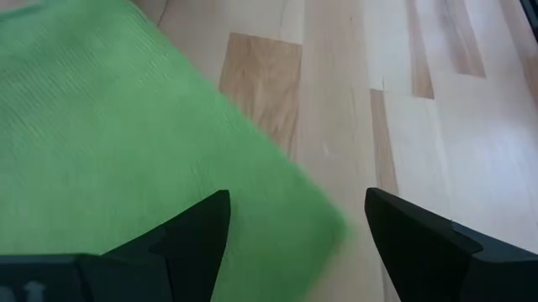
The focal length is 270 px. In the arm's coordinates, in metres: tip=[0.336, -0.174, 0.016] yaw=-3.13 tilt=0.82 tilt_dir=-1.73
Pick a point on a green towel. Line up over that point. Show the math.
Green towel: at (128, 141)
Where the gripper would land: (290, 208)
Gap right in the image ≈ -0.073 m
Gap up in the image ≈ 0.027 m
Image right, in the arm's axes = (cos(yaw), sin(yaw)) = (cos(-3.13), sin(-3.13)) = (-1.000, -0.012)
Image up, in the arm's axes = (-sin(yaw), cos(yaw)) = (0.012, -1.000)
Move = gap right × image right + gap up × image up = -0.073 × (-1.000, -0.012) + 0.027 × (0.012, -1.000) = (0.073, -0.026) m
Goal = tip + move = (0.336, -0.174) + (0.073, -0.026) = (0.409, -0.200) m
Distance to move = √(0.073² + (-0.026)²) = 0.077 m
Lined up before moving (within 0.02 m)? 0.077 ≥ 0.02, so no
